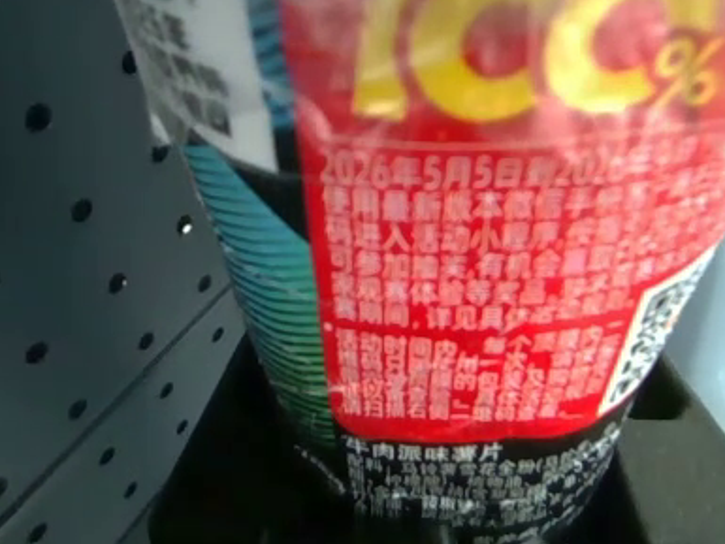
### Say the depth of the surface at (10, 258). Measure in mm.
It's roughly 127 millimeters from the lens.

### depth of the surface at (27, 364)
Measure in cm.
Close to 14.2 centimeters.

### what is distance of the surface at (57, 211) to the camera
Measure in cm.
13.3 centimeters.

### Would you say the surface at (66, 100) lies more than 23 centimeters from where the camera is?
No

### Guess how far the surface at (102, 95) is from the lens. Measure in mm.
130 millimeters.

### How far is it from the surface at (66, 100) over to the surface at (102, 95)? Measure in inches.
roughly 0.3 inches

